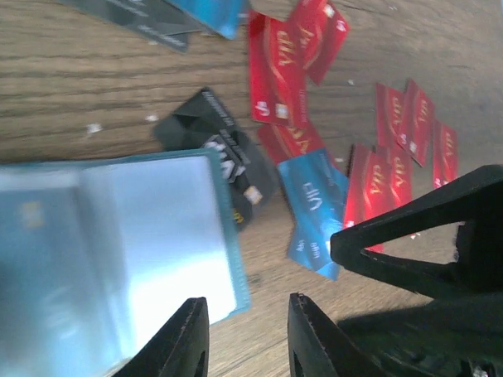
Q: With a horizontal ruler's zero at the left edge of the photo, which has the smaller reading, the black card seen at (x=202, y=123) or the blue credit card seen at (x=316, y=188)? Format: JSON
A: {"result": "the black card"}
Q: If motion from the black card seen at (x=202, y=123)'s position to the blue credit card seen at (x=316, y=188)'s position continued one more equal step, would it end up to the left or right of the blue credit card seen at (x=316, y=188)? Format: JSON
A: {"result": "right"}
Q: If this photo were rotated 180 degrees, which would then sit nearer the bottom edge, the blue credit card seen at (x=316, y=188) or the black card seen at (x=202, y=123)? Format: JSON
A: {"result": "the black card"}
